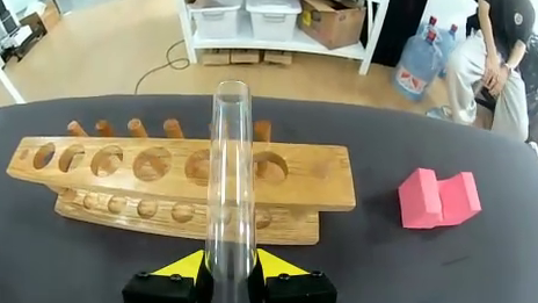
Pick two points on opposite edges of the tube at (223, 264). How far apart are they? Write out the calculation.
Real span: about 2.0 cm
Edge pixels: (206, 264), (254, 264)
Span in the image = 254 - 206 = 48 px
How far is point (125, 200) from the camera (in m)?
0.189
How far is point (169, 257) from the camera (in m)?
0.180
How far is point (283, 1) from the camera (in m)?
1.180
